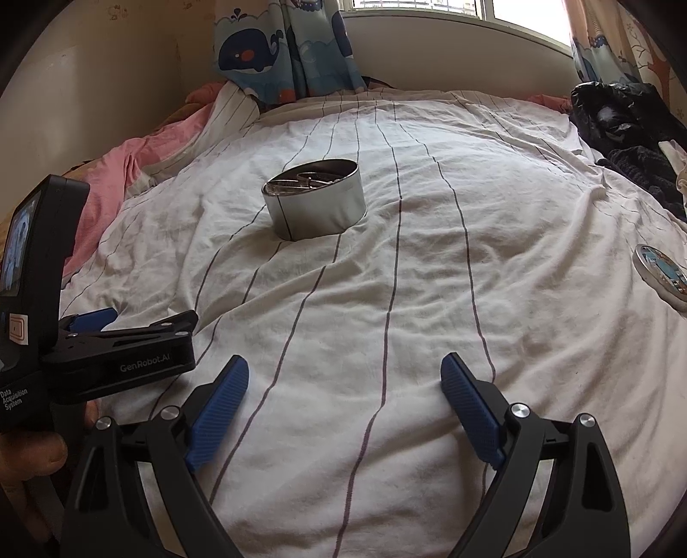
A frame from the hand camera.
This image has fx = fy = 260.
Q: Between the surface at x=359, y=197 and the surface at x=242, y=495, which is at greater depth?
A: The surface at x=359, y=197
Q: How far from the camera would you say the tin at x=315, y=198 is? Answer in centimetres.
A: 21.0 cm
Q: How far is the surface at x=346, y=188 from me, looking through this camera? Answer in centimetres.
A: 21.7 cm
Q: Which would the camera see as farther away: the surface at x=511, y=429 or the surface at x=189, y=199?
A: The surface at x=189, y=199
Q: How far from the camera would you say the surface at x=305, y=404 is? Answer in centimetres.
A: 11.4 cm
Q: Where along the depth axis is the surface at x=421, y=288, counting from the camera? Answer in centimetres.
A: 16.8 cm
Q: Say how far the surface at x=359, y=197 is from the tin at x=315, y=198. Answer in centimetres.
A: 4.6 cm
